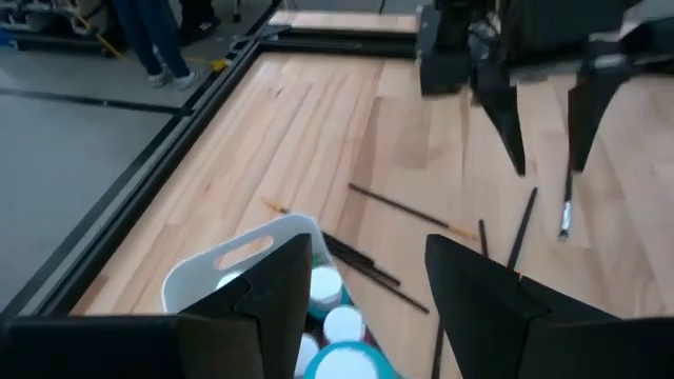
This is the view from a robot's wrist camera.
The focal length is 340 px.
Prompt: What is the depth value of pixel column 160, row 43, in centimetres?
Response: Somewhere near 196.9 cm.

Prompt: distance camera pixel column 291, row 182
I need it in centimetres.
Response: About 44.8 cm.

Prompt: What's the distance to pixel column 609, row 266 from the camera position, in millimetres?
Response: I'd say 343 mm.

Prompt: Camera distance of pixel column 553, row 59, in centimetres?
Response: Roughly 25.1 cm from the viewpoint.

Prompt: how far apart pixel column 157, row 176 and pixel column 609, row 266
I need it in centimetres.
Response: Close to 53.8 cm.

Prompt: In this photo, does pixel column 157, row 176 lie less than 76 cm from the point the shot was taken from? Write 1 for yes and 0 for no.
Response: 1

